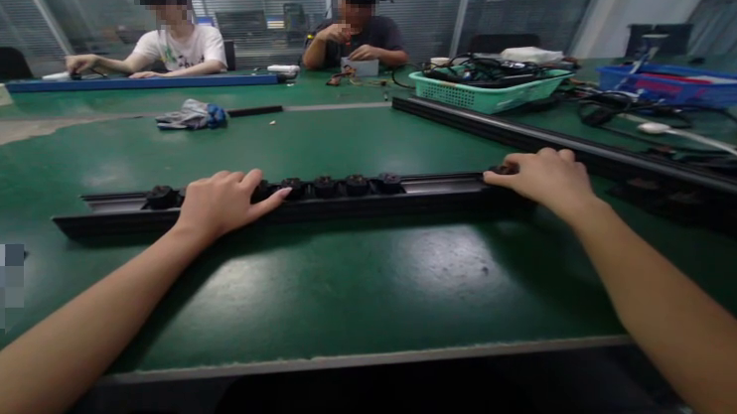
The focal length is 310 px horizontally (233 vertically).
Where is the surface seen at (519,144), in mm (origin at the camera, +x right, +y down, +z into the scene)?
(300, -169, 643)

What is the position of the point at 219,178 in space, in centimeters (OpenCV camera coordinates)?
(-18.0, -4.5, 35.4)

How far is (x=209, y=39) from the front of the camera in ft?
4.48

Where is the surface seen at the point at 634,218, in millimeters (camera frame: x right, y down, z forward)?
(358, 15, 480)

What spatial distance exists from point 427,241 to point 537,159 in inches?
7.14

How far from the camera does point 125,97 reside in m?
1.09

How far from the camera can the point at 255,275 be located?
13.67 inches

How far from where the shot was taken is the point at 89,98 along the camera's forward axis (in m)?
1.05

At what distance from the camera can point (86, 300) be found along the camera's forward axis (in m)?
0.24

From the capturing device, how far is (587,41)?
263.9 centimetres

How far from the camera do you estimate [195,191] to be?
1.125 feet

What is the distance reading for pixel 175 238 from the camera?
0.31 meters

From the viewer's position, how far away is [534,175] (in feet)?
1.21

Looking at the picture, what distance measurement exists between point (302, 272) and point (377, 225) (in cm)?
11.9

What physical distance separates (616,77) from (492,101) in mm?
532
